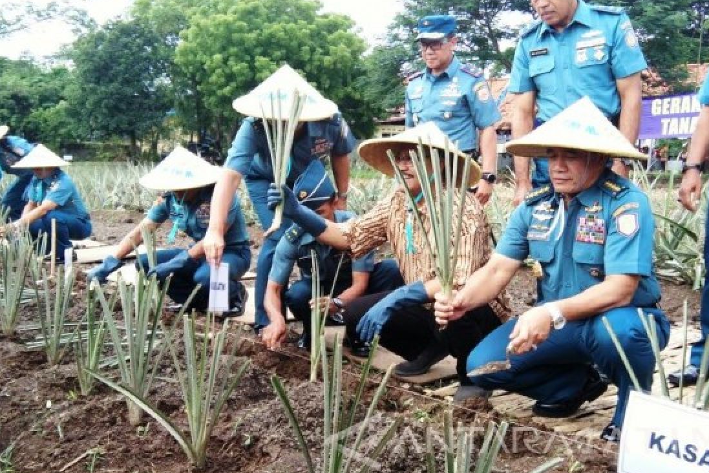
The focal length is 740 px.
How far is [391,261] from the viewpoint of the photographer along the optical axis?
11.1 ft

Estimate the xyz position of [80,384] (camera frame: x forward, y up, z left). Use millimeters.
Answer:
(2615, -520, 960)

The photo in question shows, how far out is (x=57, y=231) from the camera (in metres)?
6.03

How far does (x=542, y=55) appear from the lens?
3.18m

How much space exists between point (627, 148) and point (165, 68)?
26.2 metres

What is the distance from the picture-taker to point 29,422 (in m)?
2.46

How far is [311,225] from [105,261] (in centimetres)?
144

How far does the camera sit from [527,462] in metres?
1.96

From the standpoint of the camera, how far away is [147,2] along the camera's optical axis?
93.4ft

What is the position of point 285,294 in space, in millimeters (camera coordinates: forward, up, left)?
(3412, -268, 317)

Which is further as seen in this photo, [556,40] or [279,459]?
[556,40]

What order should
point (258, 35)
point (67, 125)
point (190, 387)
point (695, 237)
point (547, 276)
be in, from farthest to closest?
point (67, 125)
point (258, 35)
point (695, 237)
point (547, 276)
point (190, 387)

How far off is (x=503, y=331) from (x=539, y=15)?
4.68ft

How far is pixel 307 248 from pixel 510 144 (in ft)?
3.75

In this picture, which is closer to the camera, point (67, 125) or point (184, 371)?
point (184, 371)

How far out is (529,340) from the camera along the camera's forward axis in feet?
6.86

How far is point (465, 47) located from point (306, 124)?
65.8ft

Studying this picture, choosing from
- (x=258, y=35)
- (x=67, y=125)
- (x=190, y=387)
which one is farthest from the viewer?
(x=67, y=125)

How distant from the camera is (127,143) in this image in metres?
30.6

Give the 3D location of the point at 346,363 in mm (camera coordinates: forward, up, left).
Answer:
(3193, -544, 33)

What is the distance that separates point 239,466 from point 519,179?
5.97ft

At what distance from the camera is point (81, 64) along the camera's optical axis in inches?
1005

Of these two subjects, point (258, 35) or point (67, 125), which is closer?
point (258, 35)
